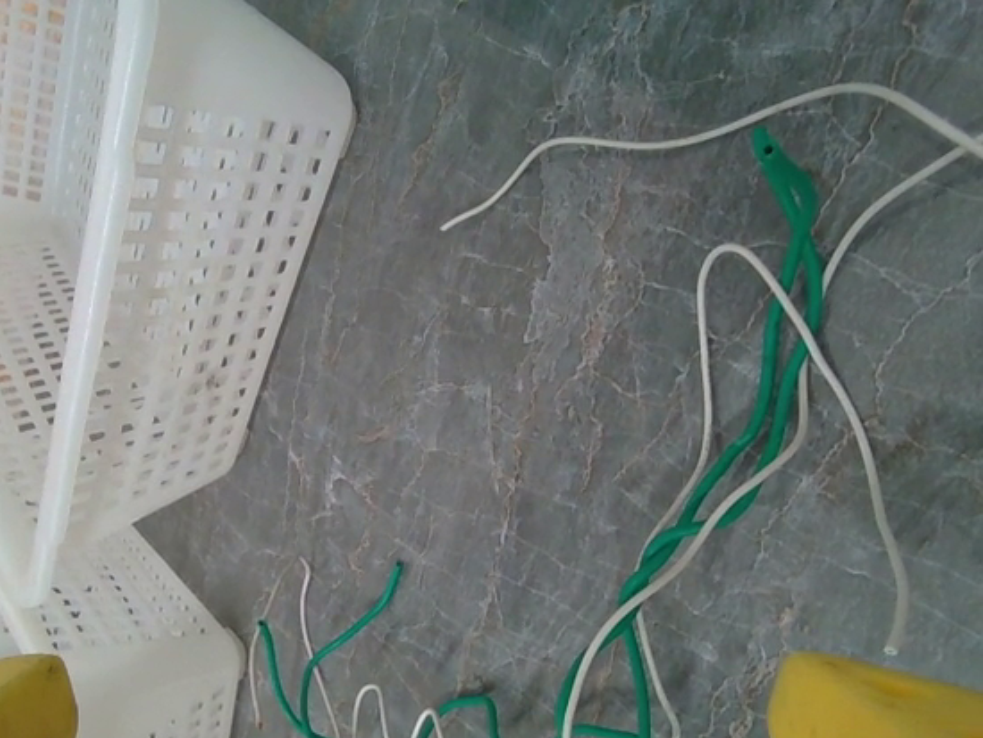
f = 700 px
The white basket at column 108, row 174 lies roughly 157 mm from the fingertips.
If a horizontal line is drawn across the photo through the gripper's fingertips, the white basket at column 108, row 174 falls above it.
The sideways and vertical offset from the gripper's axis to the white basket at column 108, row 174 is 82 mm to the left and 52 mm up.
